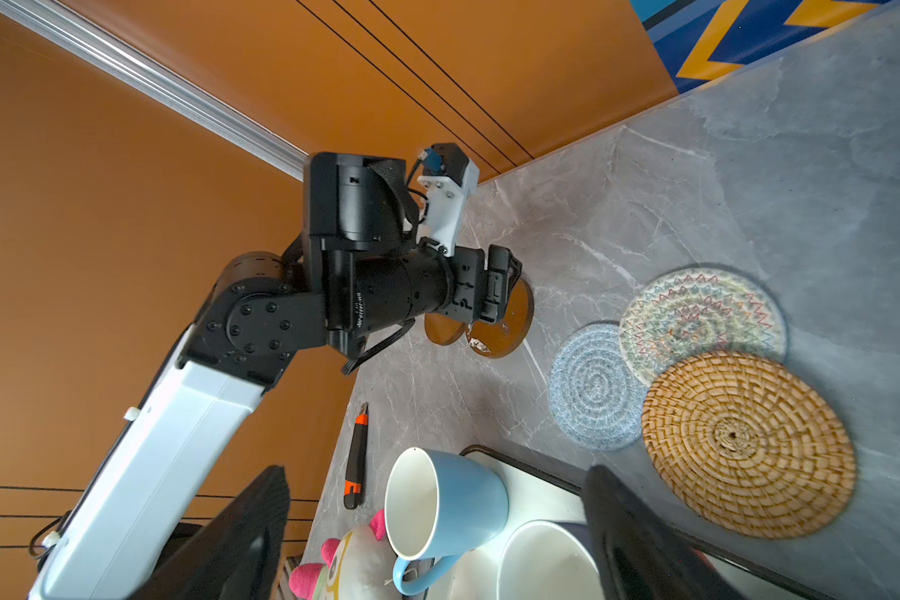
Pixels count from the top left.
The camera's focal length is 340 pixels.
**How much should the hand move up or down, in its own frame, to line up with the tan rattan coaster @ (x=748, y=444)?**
You'd move 9.8 centimetres down.

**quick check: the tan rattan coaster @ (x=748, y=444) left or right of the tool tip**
The answer is right.

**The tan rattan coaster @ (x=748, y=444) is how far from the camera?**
Roughly 22.2 centimetres from the viewpoint.

